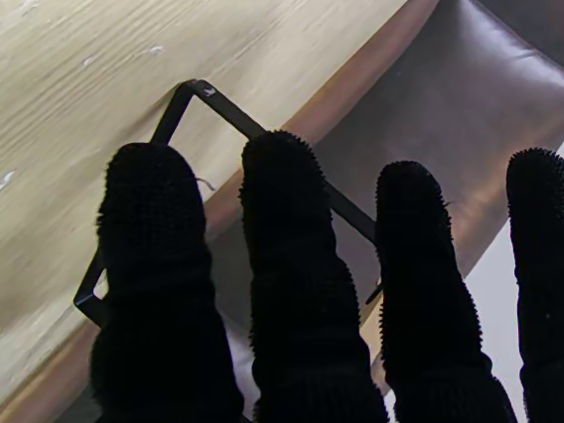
Operator: Work out how far pixel <177, 90> is from the camera's viewpoint.
a: 15 centimeters b: 22 centimeters c: 32 centimeters d: 47 centimeters
Robot: c
Operator: Using depth, how far is pixel <177, 90> from pixel <555, 85>?
a: 21 centimeters b: 38 centimeters
Robot: b
Operator: What's the depth of pixel <365, 19> in this frame?
a: 81 centimeters b: 28 centimeters c: 47 centimeters
Robot: c
Operator: How much distance lies between pixel <19, 103> and pixel <76, 109>, point to point?
a: 3 centimeters b: 5 centimeters
Robot: a
Operator: Please report the distance between the lens and pixel <93, 63>.
a: 231 centimeters b: 110 centimeters c: 52 centimeters d: 25 centimeters
Robot: d
Operator: Which one is more distant from the lens: pixel <555, 85> or pixel <19, 103>?
a: pixel <19, 103> b: pixel <555, 85>
Robot: b
Operator: What is the distance between the camera and pixel <76, 109>?
a: 13 centimeters b: 26 centimeters
Robot: b
